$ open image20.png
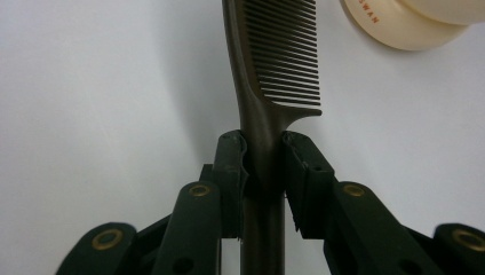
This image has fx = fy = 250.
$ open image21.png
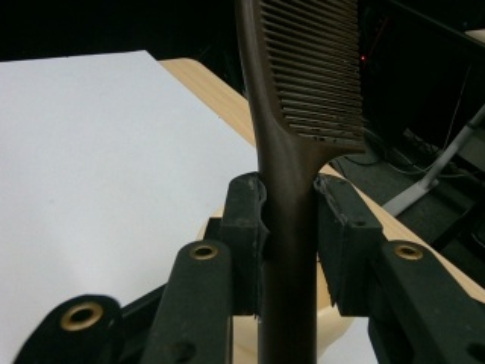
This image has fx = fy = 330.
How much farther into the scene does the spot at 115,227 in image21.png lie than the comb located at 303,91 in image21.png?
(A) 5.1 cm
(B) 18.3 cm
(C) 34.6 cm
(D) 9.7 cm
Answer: (B)
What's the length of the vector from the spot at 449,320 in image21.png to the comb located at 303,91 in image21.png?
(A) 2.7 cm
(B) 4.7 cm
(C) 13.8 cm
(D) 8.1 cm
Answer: (D)
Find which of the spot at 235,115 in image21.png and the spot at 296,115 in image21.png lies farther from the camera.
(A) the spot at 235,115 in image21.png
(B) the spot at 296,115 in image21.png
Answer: (A)
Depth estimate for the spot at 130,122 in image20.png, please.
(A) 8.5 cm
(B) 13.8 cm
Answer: (B)
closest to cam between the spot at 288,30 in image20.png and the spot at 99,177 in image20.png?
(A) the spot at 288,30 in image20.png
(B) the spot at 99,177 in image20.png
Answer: (A)
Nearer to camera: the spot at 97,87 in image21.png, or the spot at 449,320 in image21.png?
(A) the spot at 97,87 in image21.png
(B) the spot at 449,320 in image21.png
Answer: (B)
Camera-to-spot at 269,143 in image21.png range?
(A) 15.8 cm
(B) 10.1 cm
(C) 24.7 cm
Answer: (B)
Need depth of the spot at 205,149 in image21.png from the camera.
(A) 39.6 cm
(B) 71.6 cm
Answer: (A)
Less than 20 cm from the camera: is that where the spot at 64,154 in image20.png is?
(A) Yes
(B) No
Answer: (A)
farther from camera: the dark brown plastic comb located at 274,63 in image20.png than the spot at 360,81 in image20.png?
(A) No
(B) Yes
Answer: (A)
